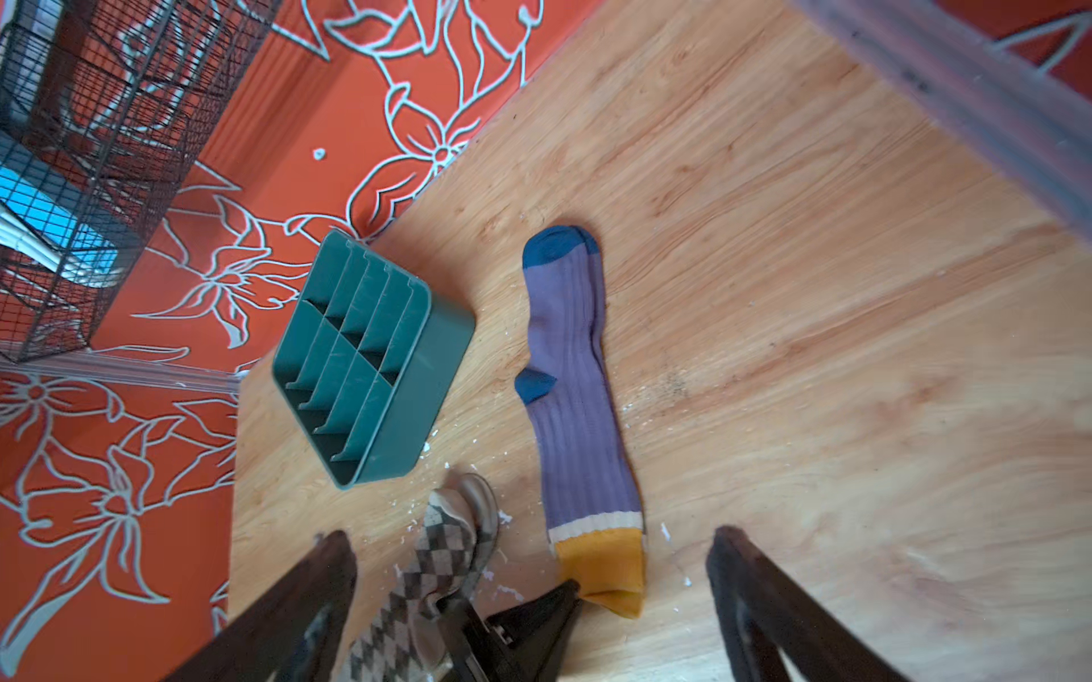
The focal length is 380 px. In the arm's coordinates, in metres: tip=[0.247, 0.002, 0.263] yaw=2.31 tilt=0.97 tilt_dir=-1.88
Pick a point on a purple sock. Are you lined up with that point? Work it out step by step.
Purple sock: at (589, 489)
Where the gripper would land if lowered straight down: (725, 493)
Offset right in the image ≈ -0.110 m
Offset up in the image ≈ 0.001 m
Image right, in the arm's axes = (cos(yaw), sin(yaw)) = (cos(2.31), sin(2.31)) = (-0.674, 0.739)
Image up, in the arm's axes = (-sin(yaw), cos(yaw)) = (-0.739, -0.674)
Move = offset right × image right + offset up × image up = -0.110 × (-0.674, 0.739) + 0.001 × (-0.739, -0.674) = (0.073, -0.082) m
Target = tip + move = (0.247, 0.002) + (0.073, -0.082) = (0.320, -0.080) m
Length of the move = √(0.073² + (-0.082)²) = 0.110 m
Lined up (within 0.02 m)? 0.110 ≥ 0.02, so no
